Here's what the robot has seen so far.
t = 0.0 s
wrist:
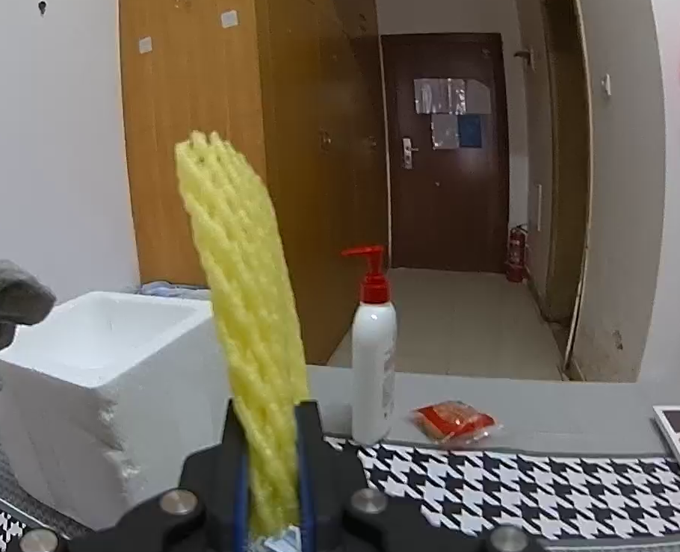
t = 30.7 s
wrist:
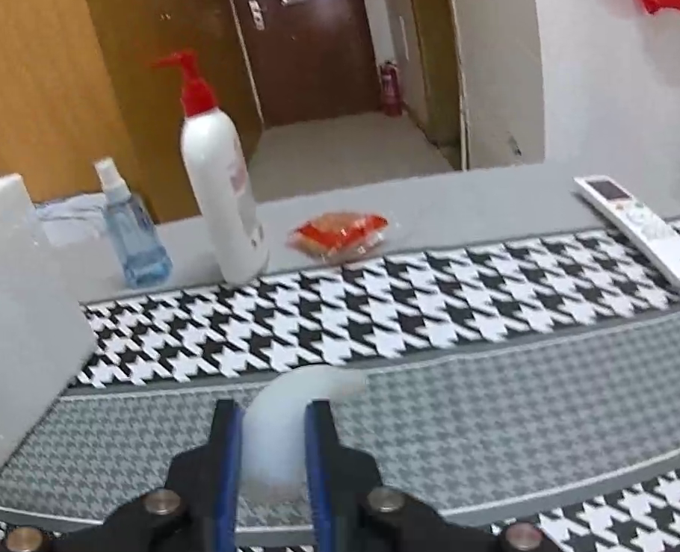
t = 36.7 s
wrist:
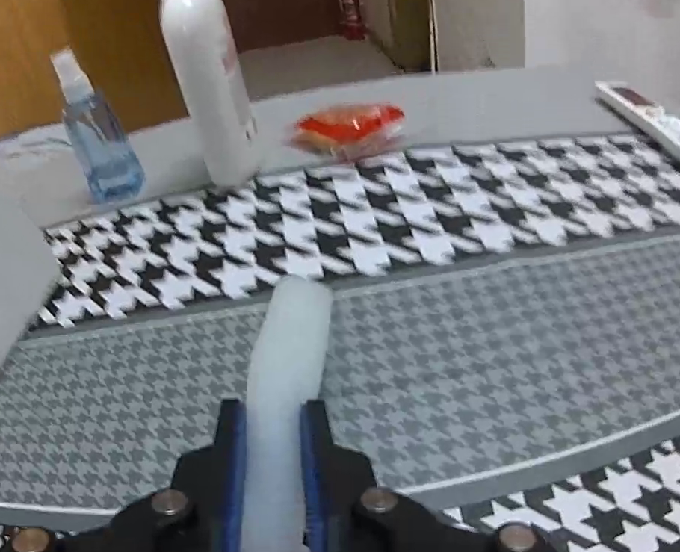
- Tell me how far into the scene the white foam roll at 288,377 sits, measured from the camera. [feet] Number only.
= 0.4
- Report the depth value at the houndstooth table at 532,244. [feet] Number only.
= 0.8
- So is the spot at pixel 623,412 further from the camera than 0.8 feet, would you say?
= No.
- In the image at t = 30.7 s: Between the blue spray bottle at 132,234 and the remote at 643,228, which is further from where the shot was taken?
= blue spray bottle
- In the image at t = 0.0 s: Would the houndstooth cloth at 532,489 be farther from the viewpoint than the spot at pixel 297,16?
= No.
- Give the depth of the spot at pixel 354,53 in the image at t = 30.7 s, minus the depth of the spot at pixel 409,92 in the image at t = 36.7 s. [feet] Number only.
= 10.1
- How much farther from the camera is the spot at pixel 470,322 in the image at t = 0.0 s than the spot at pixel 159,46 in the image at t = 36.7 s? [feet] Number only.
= 3.2
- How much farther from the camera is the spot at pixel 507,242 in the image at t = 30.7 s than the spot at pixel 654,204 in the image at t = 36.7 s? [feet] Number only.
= 0.4
